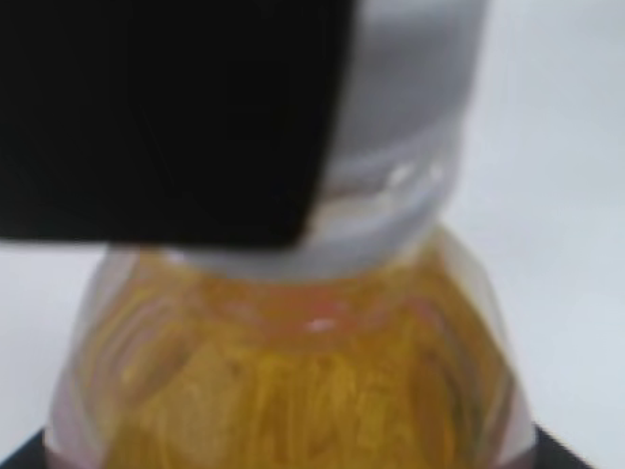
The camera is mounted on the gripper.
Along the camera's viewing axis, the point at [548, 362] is 270 mm out.
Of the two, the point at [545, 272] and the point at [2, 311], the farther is the point at [2, 311].
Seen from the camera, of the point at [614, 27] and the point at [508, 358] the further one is the point at [614, 27].
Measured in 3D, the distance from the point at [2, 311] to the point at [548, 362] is 290 mm.
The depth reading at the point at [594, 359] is 265 mm.
